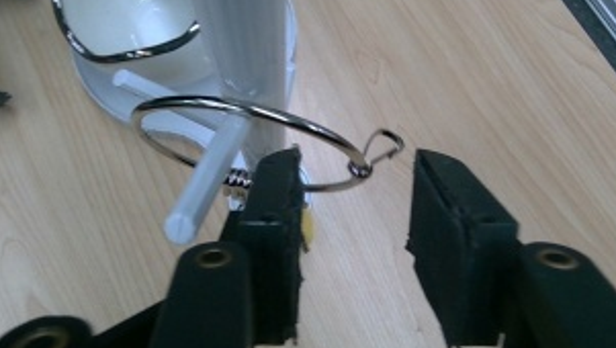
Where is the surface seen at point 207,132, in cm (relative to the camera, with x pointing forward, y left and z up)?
(31.5, 7.0, 3.0)

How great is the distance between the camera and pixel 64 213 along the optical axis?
12.20 inches

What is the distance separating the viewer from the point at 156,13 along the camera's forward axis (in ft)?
1.069

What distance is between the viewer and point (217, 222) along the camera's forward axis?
0.312 metres

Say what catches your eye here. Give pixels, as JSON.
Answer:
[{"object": "wire ring", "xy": [224, 113]}]

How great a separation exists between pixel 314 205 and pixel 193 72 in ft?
0.399

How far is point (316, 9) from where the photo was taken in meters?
0.358

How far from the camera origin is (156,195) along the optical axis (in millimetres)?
316

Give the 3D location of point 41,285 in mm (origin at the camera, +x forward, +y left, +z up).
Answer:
(297, 174, -73)

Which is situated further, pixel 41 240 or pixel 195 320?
pixel 41 240

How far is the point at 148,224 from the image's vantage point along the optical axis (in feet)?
1.019

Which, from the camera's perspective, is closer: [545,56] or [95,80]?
[95,80]

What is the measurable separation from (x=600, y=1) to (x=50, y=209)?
1.260 meters

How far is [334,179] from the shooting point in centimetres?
32.4

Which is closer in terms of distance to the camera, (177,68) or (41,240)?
(177,68)

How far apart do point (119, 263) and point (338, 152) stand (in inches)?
6.65

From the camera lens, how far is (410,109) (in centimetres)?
33.9

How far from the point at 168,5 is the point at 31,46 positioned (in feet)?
0.371
